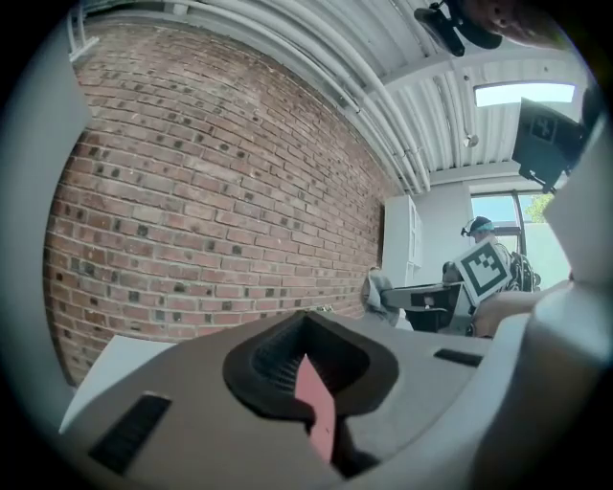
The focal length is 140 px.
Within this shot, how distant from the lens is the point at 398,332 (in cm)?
6.6

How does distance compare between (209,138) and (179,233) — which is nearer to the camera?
(179,233)

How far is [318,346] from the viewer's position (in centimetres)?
8.4

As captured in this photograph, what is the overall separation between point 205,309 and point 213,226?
329 mm

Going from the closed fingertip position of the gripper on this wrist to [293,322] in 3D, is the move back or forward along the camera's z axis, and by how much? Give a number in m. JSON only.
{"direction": "back", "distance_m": 0.019}

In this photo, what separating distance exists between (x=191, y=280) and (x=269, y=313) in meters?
0.381

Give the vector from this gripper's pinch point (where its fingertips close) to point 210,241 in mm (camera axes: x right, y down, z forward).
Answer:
(-368, -55, 384)

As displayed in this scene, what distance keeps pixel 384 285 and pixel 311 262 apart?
1.998 feet

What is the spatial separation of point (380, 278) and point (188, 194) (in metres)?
0.645

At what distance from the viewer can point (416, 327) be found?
19.3cm

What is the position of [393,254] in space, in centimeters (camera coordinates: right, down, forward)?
(86.0, 11.7, 127.4)

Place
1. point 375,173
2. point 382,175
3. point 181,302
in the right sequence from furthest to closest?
point 382,175
point 375,173
point 181,302

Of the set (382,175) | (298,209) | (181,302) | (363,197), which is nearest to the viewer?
(181,302)

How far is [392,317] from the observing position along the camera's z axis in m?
0.206

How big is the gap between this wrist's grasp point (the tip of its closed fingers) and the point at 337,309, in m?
1.007

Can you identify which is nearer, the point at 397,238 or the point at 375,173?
the point at 397,238

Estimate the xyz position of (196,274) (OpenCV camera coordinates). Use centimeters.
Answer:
(-40.3, 12.0, 46.0)

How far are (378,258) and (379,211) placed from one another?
53.1cm

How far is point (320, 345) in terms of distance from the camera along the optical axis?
0.083 meters

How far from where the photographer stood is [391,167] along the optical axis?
1777 mm

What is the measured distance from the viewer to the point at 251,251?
1.977ft

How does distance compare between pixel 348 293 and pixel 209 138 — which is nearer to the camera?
pixel 209 138

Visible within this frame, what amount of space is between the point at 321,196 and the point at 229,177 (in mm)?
543

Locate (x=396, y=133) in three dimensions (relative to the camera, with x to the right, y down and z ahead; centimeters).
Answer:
(99.4, -118.7, 119.3)

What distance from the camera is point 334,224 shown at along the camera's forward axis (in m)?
0.961

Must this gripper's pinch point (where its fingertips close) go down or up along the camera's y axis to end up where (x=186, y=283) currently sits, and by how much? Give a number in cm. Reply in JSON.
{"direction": "down", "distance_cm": 10.0}

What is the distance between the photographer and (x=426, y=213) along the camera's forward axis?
204.0 centimetres
